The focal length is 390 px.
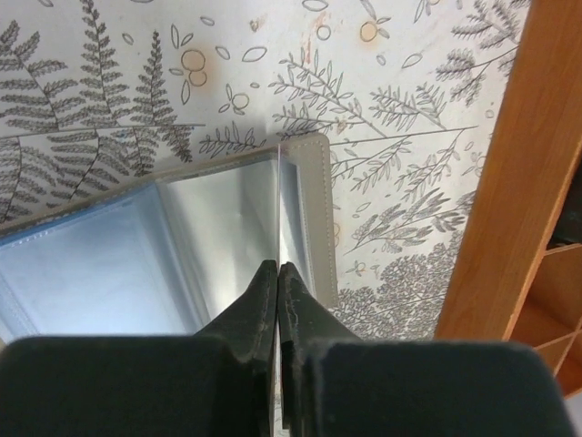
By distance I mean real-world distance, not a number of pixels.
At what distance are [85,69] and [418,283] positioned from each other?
22.6 centimetres

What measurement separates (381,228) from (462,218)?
6.6 cm

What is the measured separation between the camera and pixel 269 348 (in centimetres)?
7.4

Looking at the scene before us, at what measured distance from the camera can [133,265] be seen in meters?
0.157

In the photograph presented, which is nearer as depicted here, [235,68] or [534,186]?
[235,68]

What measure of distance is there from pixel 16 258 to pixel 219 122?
9.0cm

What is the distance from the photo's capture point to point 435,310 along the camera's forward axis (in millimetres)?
288

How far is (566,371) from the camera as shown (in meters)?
0.358

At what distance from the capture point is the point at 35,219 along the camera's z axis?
14.3 cm

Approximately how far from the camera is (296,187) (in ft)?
0.591

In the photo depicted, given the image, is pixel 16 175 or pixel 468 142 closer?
pixel 16 175

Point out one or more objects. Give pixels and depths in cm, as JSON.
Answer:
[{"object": "grey folding card holder", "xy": [319, 218], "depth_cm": 19.3}]

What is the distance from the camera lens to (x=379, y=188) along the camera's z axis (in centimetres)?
21.4

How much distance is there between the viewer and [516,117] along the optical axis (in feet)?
0.724

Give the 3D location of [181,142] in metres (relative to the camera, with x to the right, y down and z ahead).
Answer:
(-0.044, -0.030, 0.157)

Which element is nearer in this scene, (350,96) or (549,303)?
(350,96)

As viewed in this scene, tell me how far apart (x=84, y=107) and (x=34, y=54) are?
21 millimetres

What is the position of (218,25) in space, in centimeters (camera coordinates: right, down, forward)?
(-2.7, -7.1, 14.5)
